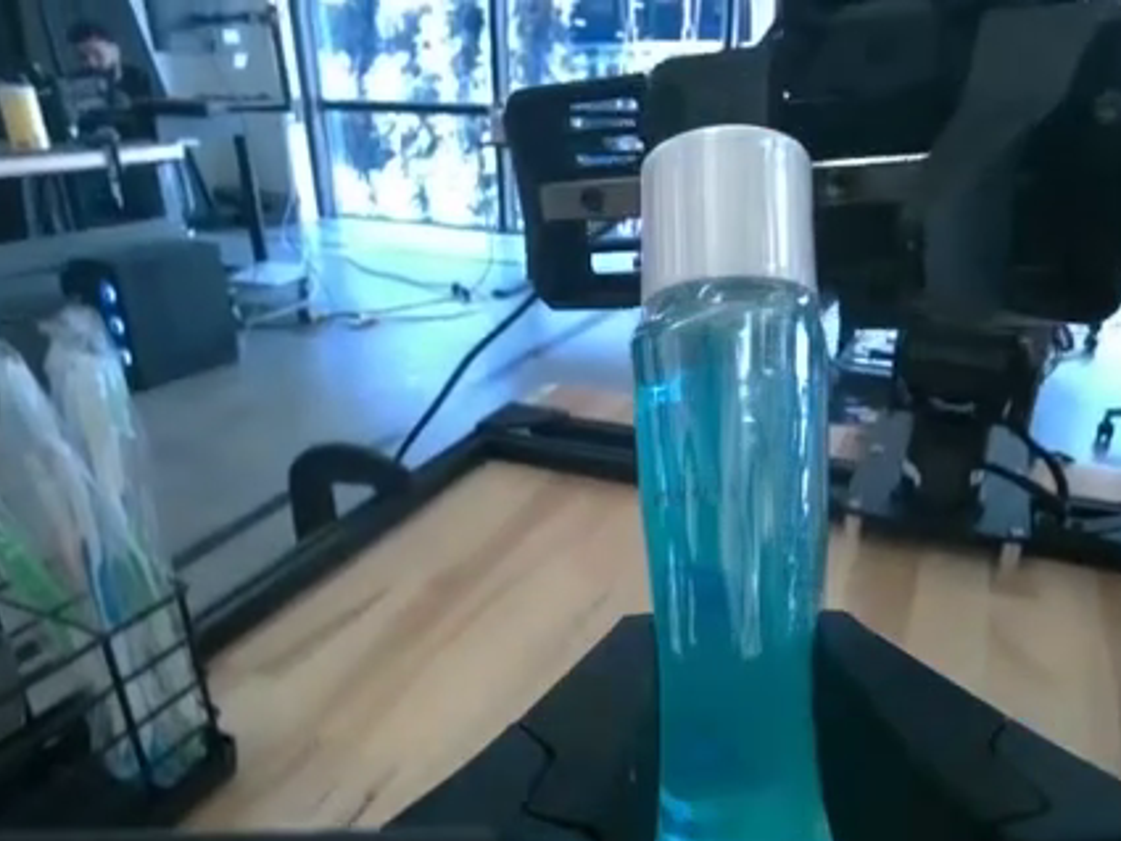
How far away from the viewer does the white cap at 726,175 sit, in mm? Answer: 105 millimetres, roughly.
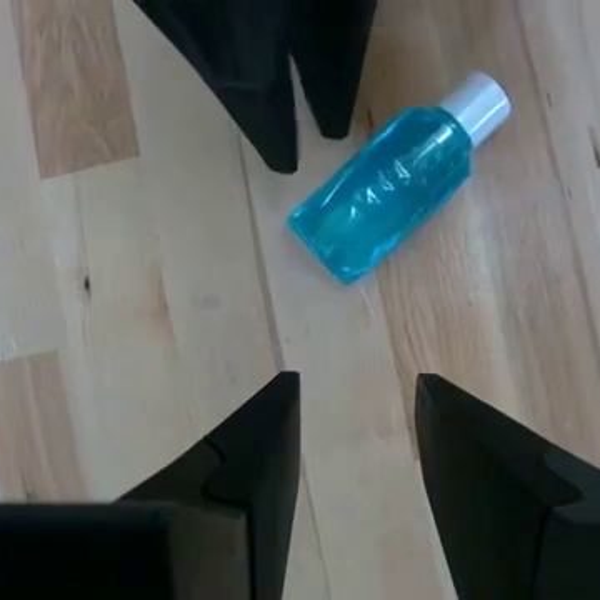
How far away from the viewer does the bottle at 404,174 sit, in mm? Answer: 196 millimetres, roughly.
